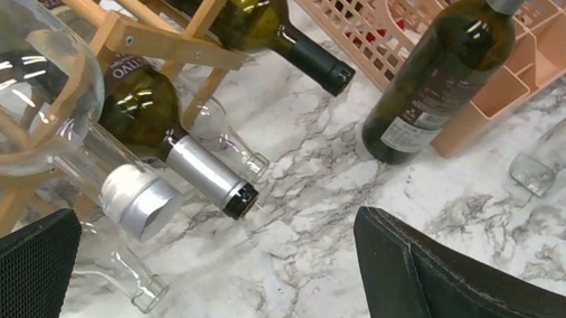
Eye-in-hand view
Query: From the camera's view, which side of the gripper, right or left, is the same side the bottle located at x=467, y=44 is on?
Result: Right
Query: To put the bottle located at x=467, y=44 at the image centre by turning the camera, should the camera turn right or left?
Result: Right
